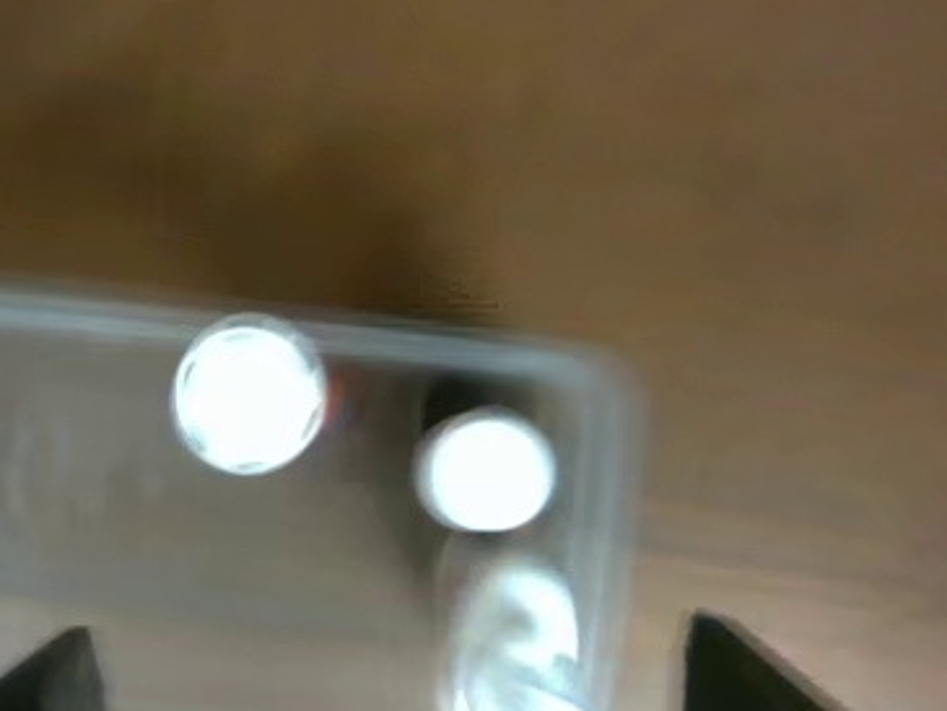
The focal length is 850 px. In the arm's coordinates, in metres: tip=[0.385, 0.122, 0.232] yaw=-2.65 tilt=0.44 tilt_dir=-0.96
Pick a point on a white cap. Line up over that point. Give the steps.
White cap: at (483, 473)
Spot straight below the gripper: (393, 460)
Gap right in the picture: about 0.025 m
Gap up in the picture: about 0.009 m
Picture right, in the arm's axes = (cos(yaw), sin(yaw)) = (cos(-2.65), sin(-2.65)) = (-0.882, -0.472)
Picture up, in the arm's axes = (-sin(yaw), cos(yaw)) = (0.472, -0.882)
Move = gap right * picture right + gap up * picture up = 0.025 * (-0.882, -0.472) + 0.009 * (0.472, -0.882) = (-0.018, -0.020) m
New position = tip + move = (0.385, 0.122) + (-0.018, -0.020) = (0.367, 0.102) m
Length of the move = sqrt((-0.018)^2 + (-0.020)^2) = 0.027 m
Lined up before the move (within 0.02 m)? 0.027 >= 0.02, so no
